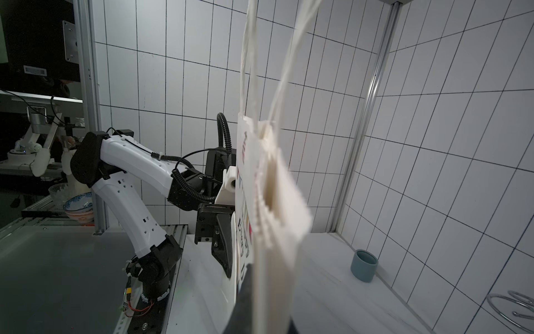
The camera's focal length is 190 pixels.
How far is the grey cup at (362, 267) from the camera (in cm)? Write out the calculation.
Actual size ≈ 9.5 cm
Edges: (359, 279), (368, 252)
Size in the image = √((368 - 359)² + (279 - 252)²) = 28 px
Distance = focal length · actual size / size in the image = 190 · 9.5 / 28 = 64.5 cm
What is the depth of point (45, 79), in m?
0.609
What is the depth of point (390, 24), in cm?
71.5
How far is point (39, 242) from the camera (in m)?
0.593
